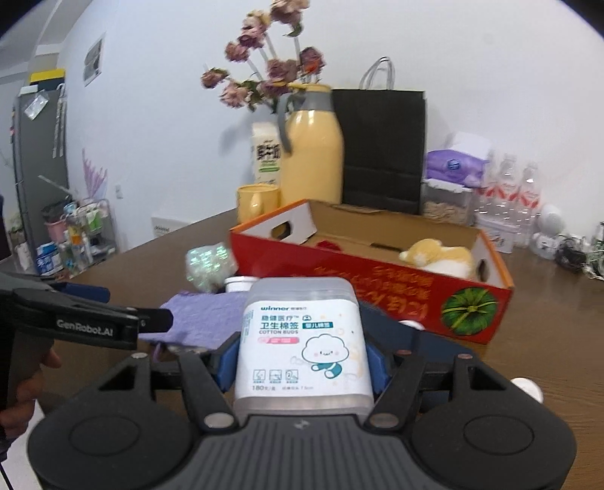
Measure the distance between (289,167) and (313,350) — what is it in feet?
1.70

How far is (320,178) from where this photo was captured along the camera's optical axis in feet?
1.83

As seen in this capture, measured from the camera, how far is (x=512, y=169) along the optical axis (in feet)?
1.70

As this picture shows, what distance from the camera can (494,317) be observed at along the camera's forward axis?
0.766ft

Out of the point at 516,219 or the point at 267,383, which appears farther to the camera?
the point at 516,219

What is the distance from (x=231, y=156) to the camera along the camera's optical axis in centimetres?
92.8

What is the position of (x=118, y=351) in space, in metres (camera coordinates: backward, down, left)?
(-0.235, 0.081, 0.189)

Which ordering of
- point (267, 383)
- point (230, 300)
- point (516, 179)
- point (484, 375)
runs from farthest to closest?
point (516, 179) > point (230, 300) > point (267, 383) > point (484, 375)

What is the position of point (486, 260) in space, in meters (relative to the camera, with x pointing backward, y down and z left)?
(-0.326, -0.016, -0.251)

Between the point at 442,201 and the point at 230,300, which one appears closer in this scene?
the point at 230,300

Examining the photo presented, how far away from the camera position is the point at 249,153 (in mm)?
890

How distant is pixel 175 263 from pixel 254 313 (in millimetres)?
355

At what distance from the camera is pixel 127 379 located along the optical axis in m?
0.07

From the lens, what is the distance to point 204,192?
105.6 centimetres

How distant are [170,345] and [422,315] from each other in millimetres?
251

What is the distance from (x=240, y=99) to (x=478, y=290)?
65.5cm

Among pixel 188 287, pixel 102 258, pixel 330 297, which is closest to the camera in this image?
pixel 330 297

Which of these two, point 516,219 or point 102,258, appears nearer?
point 516,219

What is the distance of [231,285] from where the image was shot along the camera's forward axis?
0.31 meters

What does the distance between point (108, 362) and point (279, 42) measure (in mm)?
943

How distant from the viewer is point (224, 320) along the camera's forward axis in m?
0.25

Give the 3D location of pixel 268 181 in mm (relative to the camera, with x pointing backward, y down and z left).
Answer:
(-697, -235, 87)

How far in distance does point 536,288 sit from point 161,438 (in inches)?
21.38
